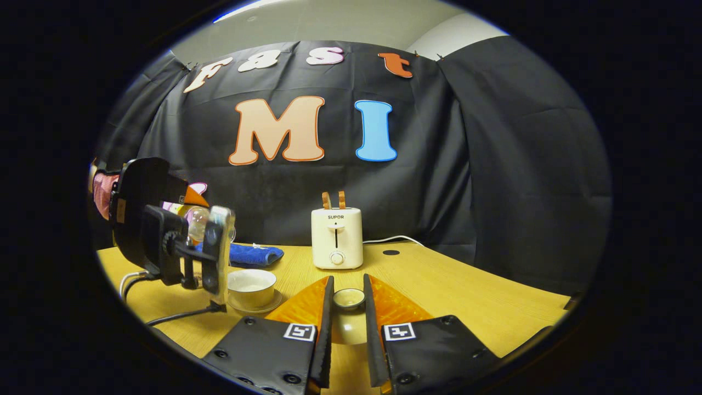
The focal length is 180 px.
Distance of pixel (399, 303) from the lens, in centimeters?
8.8 centimeters or so.
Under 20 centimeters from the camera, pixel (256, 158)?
nope
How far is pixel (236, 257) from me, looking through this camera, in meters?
About 0.371 meters.
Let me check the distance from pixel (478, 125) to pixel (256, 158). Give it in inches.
37.7 inches
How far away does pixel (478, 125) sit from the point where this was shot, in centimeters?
The depth is 56.7 centimeters.
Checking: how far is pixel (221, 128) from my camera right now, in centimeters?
55.5 centimeters, roughly.
